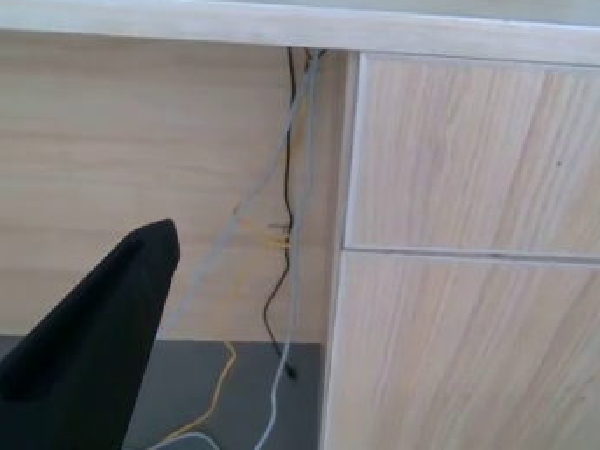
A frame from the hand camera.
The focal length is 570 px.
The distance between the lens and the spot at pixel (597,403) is 0.456 m.
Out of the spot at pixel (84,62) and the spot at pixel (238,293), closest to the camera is the spot at pixel (84,62).
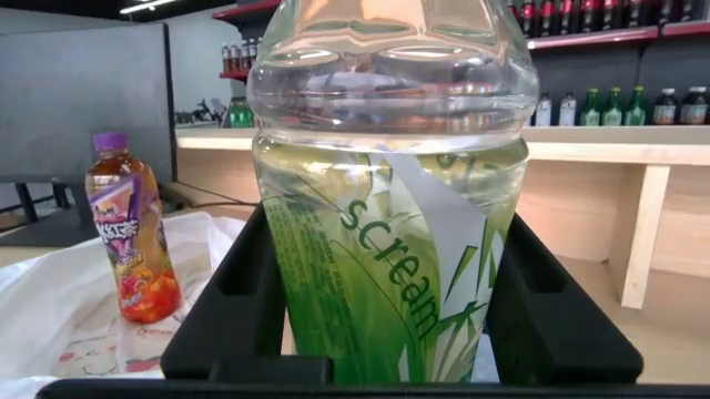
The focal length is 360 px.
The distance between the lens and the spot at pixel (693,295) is 0.405 m.
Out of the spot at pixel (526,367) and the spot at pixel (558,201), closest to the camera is the spot at pixel (526,367).
